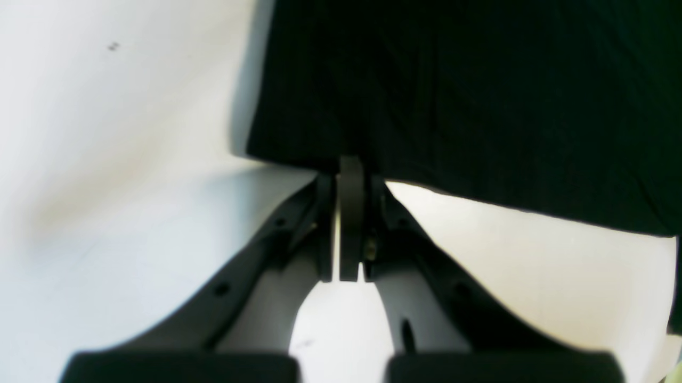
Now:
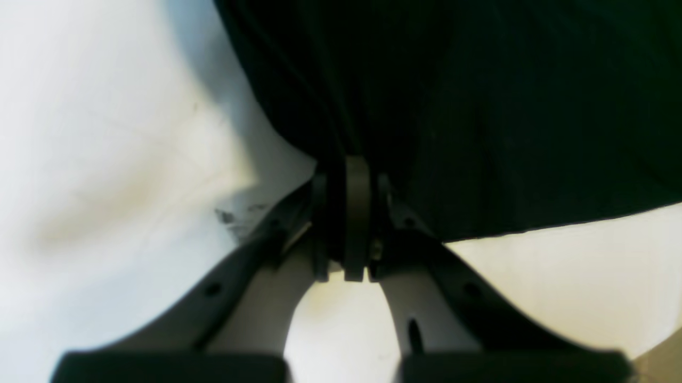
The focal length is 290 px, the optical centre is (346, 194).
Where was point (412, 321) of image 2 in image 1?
on the gripper
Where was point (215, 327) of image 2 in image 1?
on the gripper
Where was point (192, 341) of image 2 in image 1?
on the gripper
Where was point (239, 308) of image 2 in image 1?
on the gripper
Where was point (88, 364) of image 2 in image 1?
on the gripper
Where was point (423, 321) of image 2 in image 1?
on the gripper
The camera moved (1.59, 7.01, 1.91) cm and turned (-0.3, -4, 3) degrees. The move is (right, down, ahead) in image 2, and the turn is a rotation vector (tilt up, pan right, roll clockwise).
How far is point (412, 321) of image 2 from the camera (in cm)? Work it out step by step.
Match in image 1: it moves with the camera, so can't triangulate
Estimated depth ≈ 8.0 cm
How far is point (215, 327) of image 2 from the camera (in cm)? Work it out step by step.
Match in image 1: it moves with the camera, so can't triangulate
Estimated depth ≈ 5.3 cm
